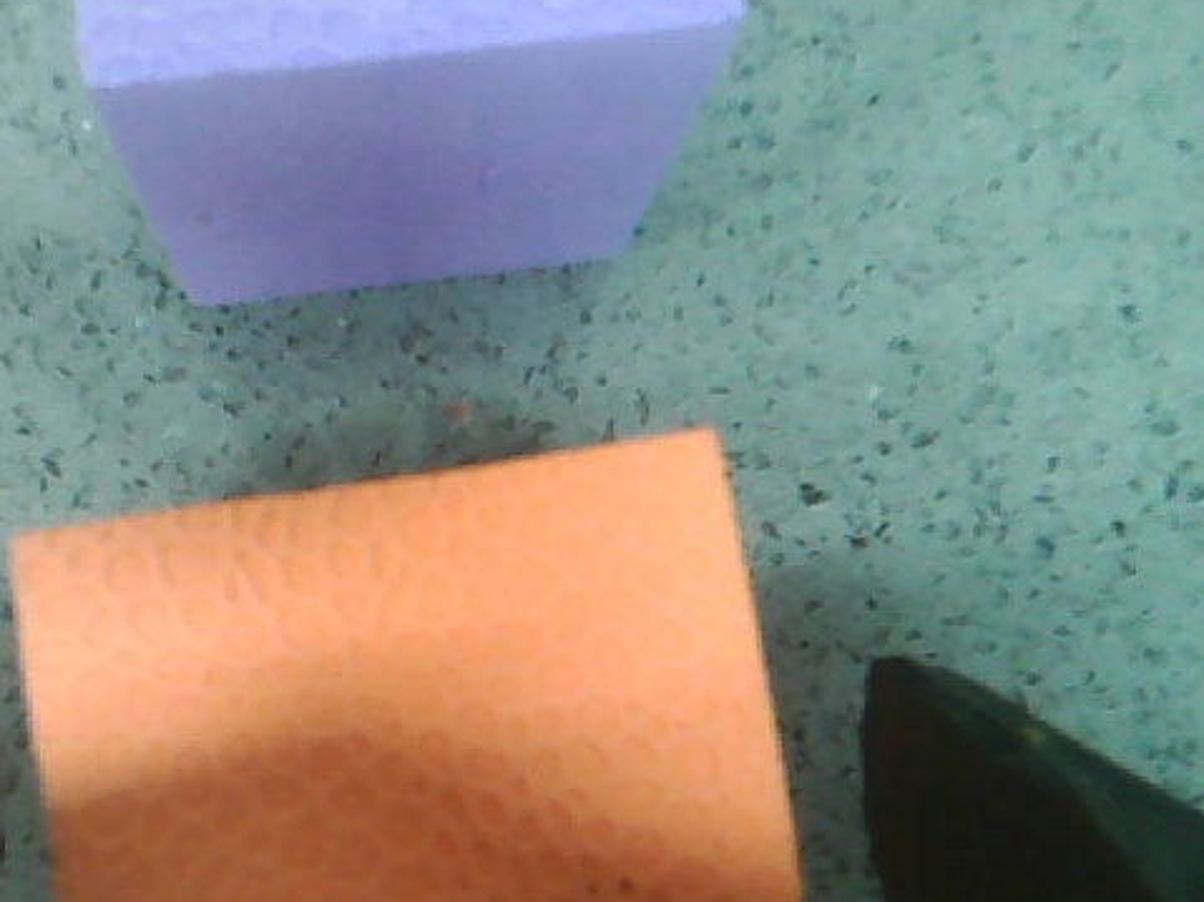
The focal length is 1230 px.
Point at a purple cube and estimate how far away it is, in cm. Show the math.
Location: (348, 106)
Edges: (104, 114), (692, 114)
Size in pixels = 692 - 104 = 588 px
True size: about 5.9 cm
Distance = focal length * true size / size in pixels = 1230 * 5.9 / 588 = 12.3 cm
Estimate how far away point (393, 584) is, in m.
0.104
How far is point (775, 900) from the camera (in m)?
0.096
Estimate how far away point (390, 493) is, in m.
0.106
